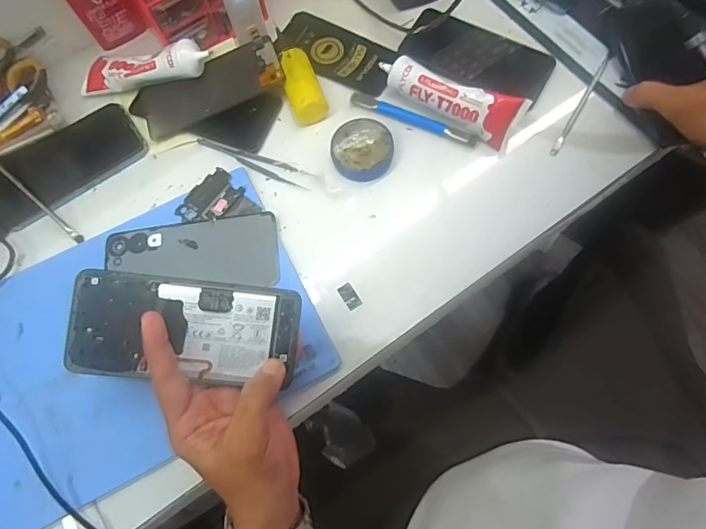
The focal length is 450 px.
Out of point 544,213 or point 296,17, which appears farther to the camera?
point 296,17

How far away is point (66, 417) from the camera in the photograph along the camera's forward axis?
0.387 metres

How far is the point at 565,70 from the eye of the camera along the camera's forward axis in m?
0.480

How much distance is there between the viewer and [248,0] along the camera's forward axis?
45.3cm

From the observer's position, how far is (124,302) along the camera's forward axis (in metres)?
0.334

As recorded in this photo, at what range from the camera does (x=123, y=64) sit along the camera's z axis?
474 millimetres

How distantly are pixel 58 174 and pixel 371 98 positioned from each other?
0.564 metres

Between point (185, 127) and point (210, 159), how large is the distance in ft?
0.154

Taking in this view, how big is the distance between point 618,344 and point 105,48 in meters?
0.712

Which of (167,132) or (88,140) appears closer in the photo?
(167,132)

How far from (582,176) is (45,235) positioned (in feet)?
1.753

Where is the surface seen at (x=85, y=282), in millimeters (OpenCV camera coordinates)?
(-196, 13, 331)

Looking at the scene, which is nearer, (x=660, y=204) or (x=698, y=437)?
(x=698, y=437)

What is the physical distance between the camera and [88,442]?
0.384m

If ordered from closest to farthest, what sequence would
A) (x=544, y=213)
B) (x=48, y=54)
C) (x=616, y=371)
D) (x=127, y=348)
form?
(x=127, y=348) → (x=544, y=213) → (x=48, y=54) → (x=616, y=371)

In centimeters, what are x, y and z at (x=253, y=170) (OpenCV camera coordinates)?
(-10.1, -9.6, 45.5)

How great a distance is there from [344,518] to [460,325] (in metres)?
0.716

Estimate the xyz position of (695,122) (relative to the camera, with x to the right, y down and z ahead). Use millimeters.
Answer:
(301, -125, 392)

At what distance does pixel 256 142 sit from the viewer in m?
0.465

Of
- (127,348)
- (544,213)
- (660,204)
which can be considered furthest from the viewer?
(660,204)

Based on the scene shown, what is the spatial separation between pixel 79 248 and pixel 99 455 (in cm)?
18.9

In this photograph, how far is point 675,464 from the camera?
0.490 m

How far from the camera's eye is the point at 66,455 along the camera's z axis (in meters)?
0.377
